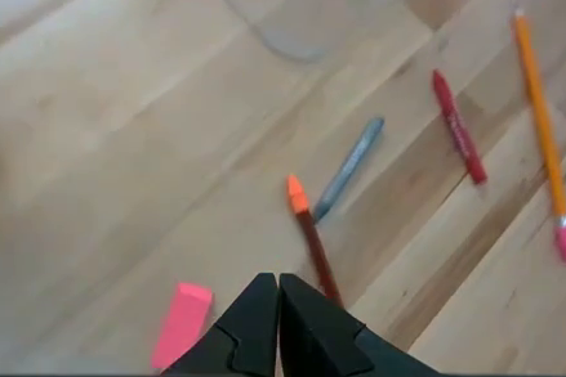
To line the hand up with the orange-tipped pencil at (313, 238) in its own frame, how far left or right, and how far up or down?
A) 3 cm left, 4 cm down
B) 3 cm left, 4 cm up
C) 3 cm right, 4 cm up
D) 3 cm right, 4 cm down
D
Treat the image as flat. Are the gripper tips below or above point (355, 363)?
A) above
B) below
A
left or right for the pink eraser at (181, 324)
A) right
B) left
B
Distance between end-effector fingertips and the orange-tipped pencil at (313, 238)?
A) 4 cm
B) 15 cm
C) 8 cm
B
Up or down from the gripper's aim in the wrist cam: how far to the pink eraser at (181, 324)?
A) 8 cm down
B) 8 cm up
A
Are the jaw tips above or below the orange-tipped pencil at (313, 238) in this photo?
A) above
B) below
B
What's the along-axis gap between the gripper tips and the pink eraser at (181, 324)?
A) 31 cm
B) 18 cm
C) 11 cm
C
